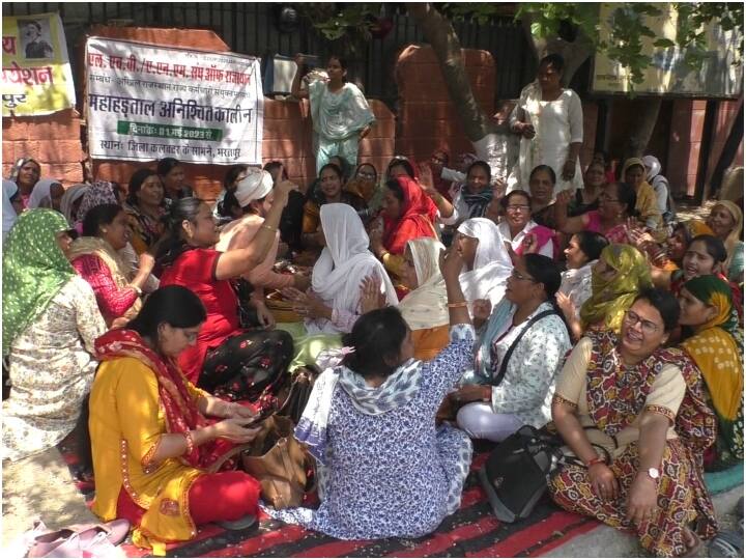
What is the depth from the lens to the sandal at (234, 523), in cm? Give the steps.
Opposite edges: (221, 527), (257, 519)
True size parallel to the image plane: about 15.4 cm
Size in pixels = sqrt((257 - 221)^2 + (527 - 519)^2) = 37 px
Focal length: about 750 px
Depth = focal length * true size / size in pixels = 750 * 15.4 / 37 = 312.2 cm
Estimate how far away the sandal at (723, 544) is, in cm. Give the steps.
Opposite edges: (708, 545), (743, 545)
True size parallel to the image plane: about 14.9 cm
Size in pixels = 743 - 708 = 35 px
Depth = focal length * true size / size in pixels = 750 * 14.9 / 35 = 319.3 cm
